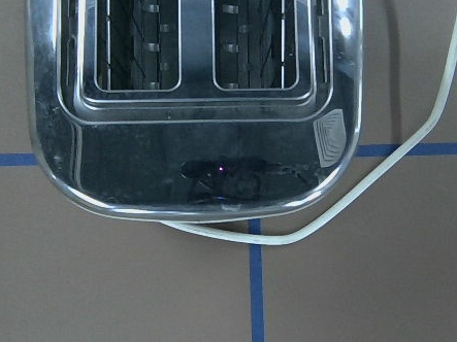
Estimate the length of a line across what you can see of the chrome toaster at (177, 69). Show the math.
Actual size ~ 15.1 cm
Edge pixels: (28, 69), (360, 69)
Size in the image = 360 - 28 = 332 px
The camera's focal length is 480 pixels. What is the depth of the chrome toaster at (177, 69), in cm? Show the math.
Depth = focal length * actual size / size in the image = 480 * 15.1 / 332 = 21.8 cm
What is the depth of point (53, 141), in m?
0.212
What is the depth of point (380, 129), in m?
0.401
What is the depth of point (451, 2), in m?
0.411
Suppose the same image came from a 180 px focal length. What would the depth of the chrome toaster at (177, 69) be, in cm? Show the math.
Depth = focal length * actual size / size in the image = 180 * 15.1 / 332 = 8.2 cm
